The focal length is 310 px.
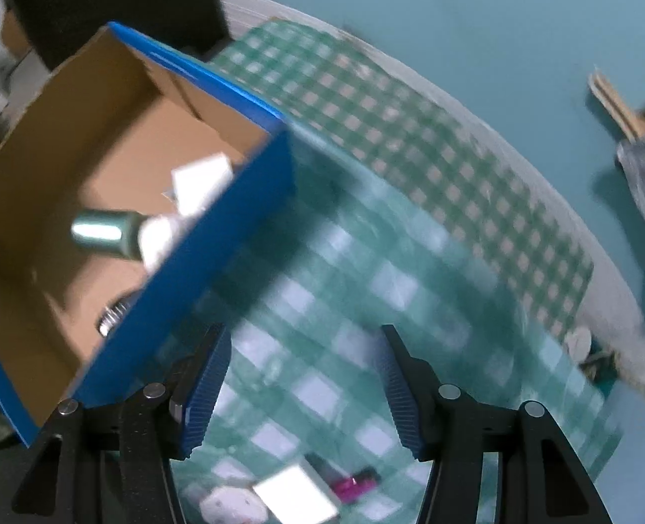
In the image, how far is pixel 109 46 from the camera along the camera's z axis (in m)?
0.183

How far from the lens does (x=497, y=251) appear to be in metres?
0.614

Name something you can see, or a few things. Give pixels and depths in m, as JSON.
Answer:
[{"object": "checked cloth", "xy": [364, 256], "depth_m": 0.257}]

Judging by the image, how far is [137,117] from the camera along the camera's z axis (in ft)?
0.876

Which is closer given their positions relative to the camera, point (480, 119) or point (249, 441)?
point (249, 441)

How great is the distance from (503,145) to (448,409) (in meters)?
0.717

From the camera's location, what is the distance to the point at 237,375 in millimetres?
240

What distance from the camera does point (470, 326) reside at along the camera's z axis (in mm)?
252

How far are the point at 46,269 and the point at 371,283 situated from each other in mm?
347

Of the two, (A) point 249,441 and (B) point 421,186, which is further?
(B) point 421,186

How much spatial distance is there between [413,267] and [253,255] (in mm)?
136

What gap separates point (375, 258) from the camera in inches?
10.13

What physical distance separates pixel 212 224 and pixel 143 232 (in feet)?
0.308

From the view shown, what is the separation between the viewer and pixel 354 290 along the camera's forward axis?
0.253 meters

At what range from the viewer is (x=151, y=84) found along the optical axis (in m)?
0.265

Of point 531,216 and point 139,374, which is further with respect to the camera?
point 531,216

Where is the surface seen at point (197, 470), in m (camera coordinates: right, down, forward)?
(-0.113, 0.198, 0.224)

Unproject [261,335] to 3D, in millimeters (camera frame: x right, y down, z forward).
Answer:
(-50, 60, 246)
